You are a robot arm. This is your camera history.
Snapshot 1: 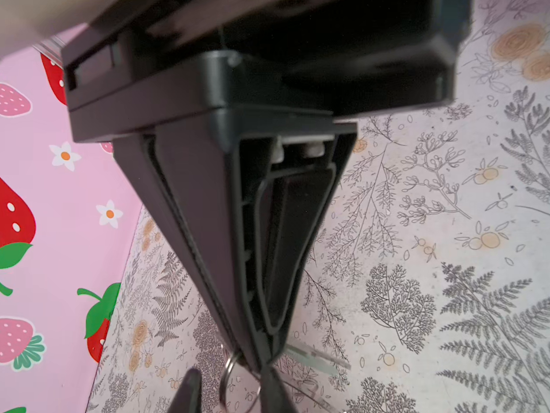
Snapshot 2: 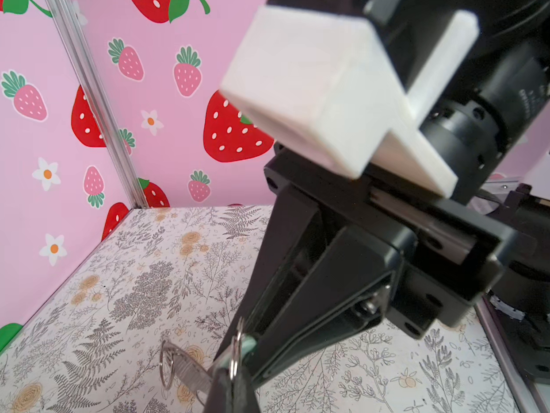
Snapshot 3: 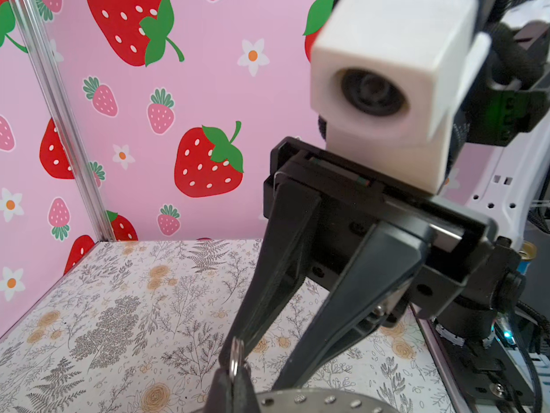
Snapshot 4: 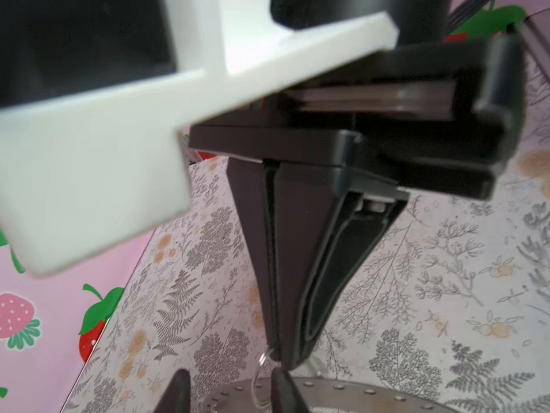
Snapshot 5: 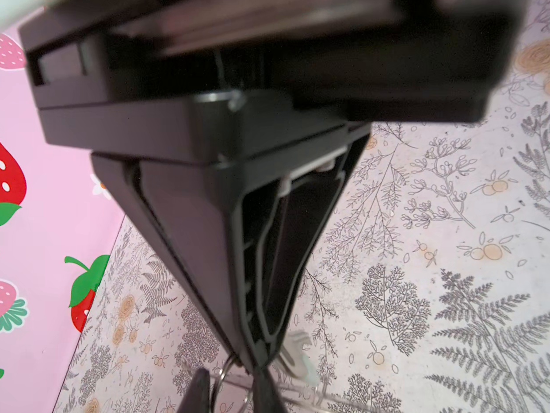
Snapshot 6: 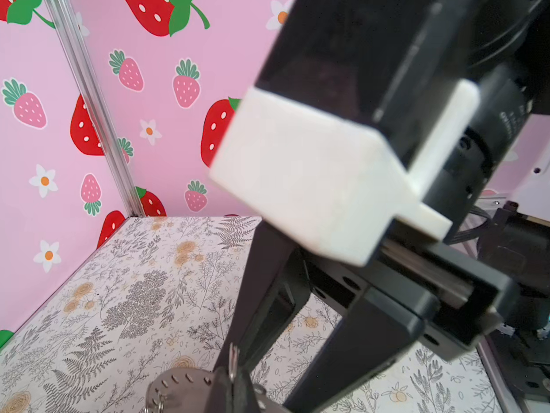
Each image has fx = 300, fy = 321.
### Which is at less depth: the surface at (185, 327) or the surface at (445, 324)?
The surface at (445, 324).

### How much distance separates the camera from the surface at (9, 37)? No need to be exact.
502mm.

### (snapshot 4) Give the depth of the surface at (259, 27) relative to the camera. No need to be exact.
59mm.

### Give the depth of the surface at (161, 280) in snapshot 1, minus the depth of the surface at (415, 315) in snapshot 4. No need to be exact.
175mm.

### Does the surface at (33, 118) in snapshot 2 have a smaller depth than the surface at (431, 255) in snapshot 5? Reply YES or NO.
NO.

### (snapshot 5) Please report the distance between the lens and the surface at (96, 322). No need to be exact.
488mm.

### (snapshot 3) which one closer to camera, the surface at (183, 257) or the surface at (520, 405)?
The surface at (520, 405).

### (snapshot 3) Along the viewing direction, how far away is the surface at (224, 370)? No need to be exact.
88mm.

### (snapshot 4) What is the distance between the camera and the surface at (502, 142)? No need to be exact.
77mm.

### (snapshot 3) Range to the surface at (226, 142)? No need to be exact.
674mm.

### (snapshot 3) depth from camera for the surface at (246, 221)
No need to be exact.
756mm.

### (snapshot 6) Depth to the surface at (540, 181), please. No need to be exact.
337mm.

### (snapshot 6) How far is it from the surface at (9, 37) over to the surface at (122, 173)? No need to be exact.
351mm.

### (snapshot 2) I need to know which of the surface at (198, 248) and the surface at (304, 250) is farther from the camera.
The surface at (198, 248).

